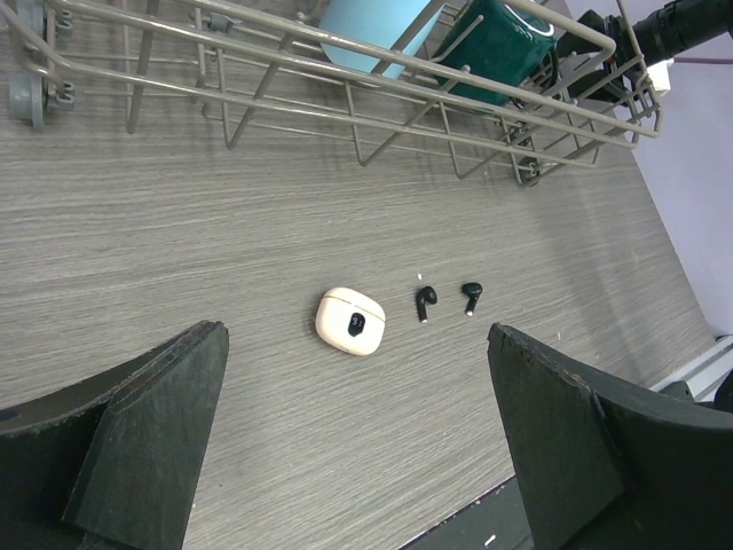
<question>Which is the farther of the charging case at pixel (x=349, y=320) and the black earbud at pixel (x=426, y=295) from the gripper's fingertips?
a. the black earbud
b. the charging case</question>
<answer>a</answer>
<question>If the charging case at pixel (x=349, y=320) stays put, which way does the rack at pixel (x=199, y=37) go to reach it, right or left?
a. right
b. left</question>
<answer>a</answer>
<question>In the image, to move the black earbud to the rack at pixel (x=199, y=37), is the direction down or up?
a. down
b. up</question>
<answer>b</answer>
